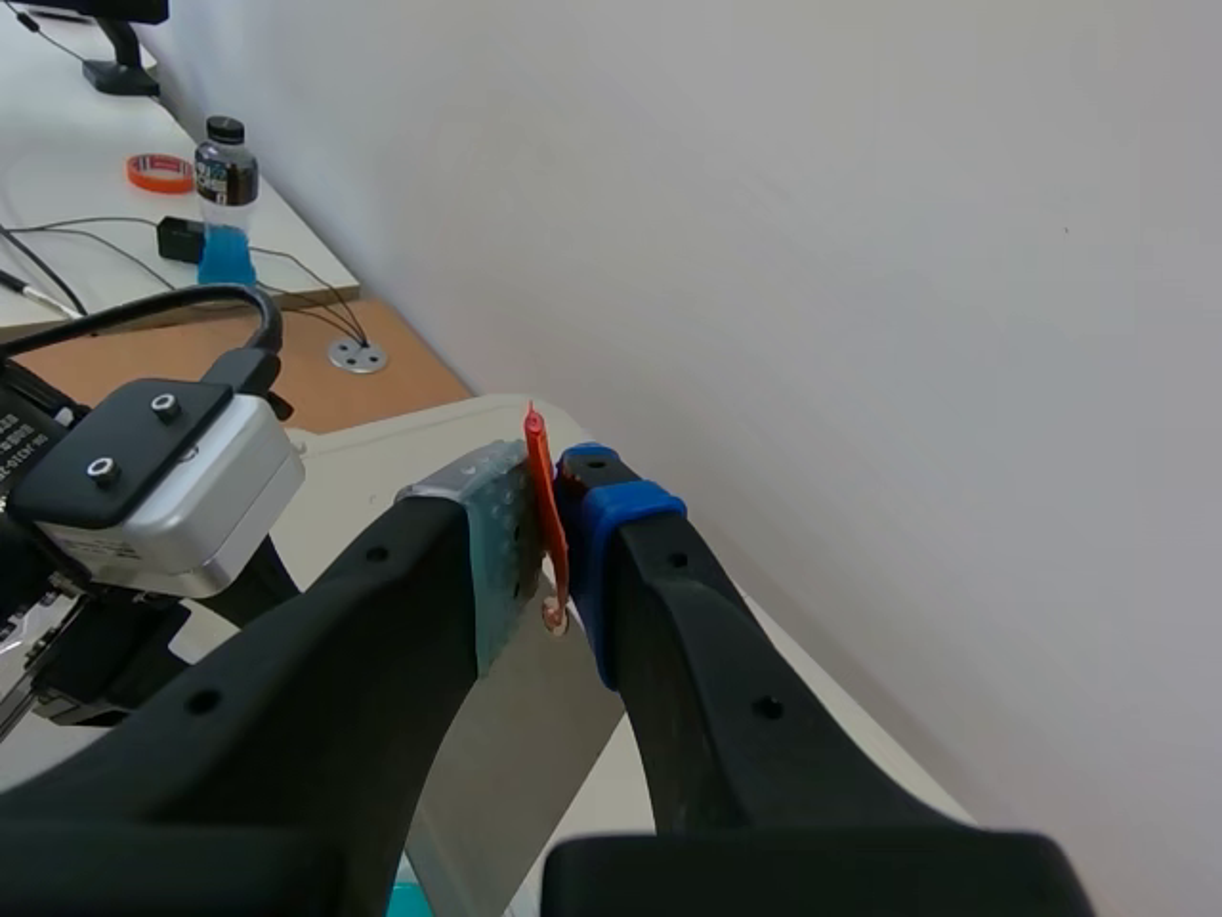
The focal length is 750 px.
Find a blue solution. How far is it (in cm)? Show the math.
Location: (226, 262)
Endpoints: (204, 253), (249, 255)
Apparent size = sqrt((249 - 204)**2 + (255 - 253)**2) = 45 px
Real size ~ 5.5 cm
Distance from the camera = focal length * real size / apparent size = 750 * 5.5 / 45 = 91.7 cm
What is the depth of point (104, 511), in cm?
17.8
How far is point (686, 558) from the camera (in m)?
0.094
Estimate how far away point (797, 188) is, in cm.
60.1
